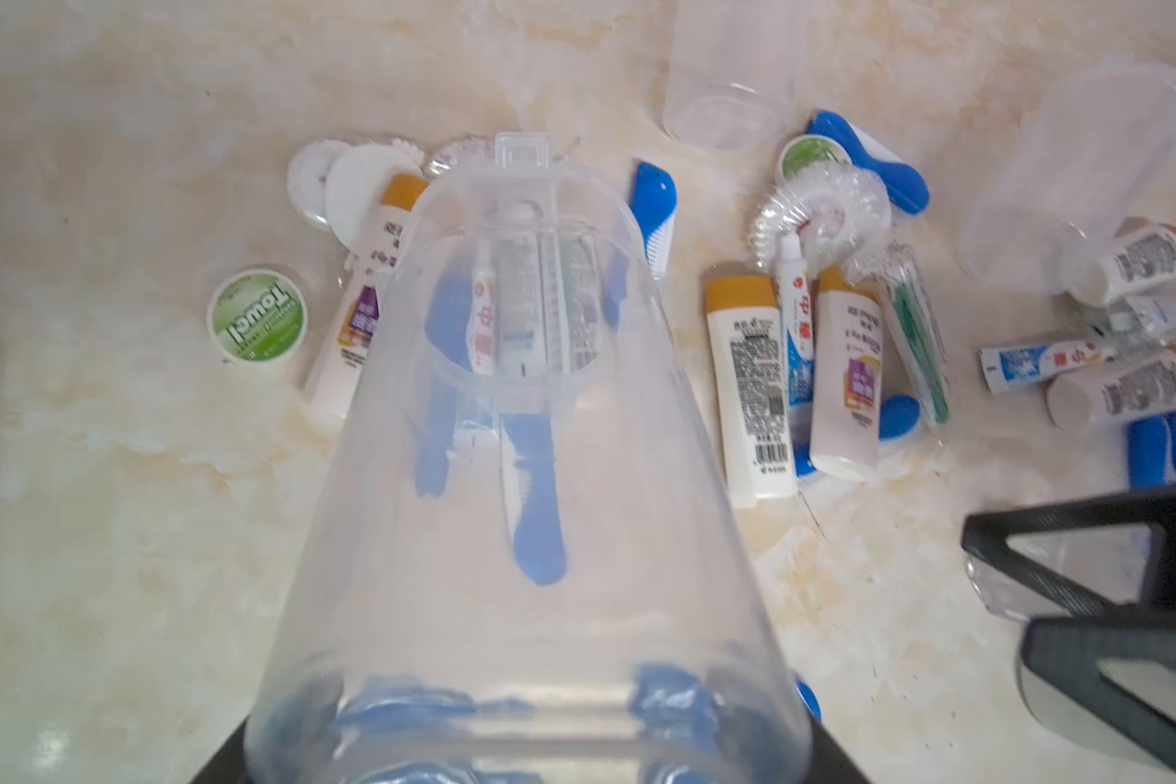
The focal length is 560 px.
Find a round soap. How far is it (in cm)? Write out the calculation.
Location: (258, 306)
Endpoints: (208, 316), (306, 316)
Size in pixels = 306 − 208 = 98 px
True size ≈ 4.7 cm
Distance from the camera = focal length × true size ÷ size in pixels = 560 × 4.7 ÷ 98 = 26.9 cm
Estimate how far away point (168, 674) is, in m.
0.251
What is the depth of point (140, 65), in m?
0.287
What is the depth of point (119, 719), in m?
0.245
